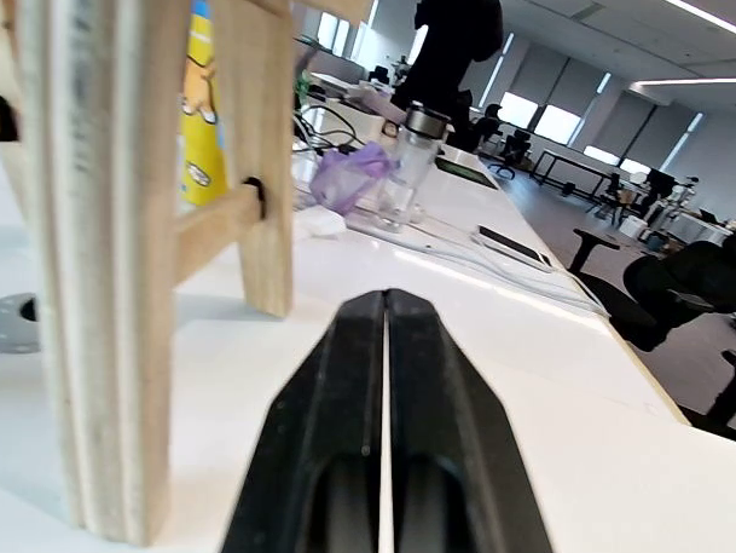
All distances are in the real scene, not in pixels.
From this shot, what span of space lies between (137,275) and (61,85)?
0.051 m

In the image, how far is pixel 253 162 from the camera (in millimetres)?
221

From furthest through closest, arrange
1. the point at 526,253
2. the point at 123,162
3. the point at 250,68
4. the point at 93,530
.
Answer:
the point at 526,253 > the point at 250,68 > the point at 93,530 > the point at 123,162

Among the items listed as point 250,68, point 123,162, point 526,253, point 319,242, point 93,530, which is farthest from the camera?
point 526,253

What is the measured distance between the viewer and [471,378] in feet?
0.215

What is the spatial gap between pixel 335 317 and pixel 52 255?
0.295 ft

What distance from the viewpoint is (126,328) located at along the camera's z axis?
0.117 meters

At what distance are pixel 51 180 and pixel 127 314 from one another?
4.2cm

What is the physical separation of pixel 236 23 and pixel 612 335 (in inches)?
22.67

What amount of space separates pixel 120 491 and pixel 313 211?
1.395 feet

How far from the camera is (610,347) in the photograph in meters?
0.488

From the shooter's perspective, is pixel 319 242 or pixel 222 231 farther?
pixel 319 242

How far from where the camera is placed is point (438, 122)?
540mm

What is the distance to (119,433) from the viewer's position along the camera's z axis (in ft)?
0.428

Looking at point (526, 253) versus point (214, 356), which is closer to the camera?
point (214, 356)

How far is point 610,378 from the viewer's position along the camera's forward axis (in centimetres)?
41.3

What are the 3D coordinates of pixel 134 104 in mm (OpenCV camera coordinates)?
(-60, -44, 97)

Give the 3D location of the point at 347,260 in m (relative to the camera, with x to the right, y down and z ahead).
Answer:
(-0.026, -0.020, 0.461)

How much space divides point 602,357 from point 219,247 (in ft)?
1.545

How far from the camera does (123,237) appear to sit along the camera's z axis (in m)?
0.107

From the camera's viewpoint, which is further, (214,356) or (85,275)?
(214,356)

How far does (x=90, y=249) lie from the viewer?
0.107 metres

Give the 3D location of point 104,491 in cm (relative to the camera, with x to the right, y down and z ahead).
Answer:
(-10.1, 8.3, 13.9)
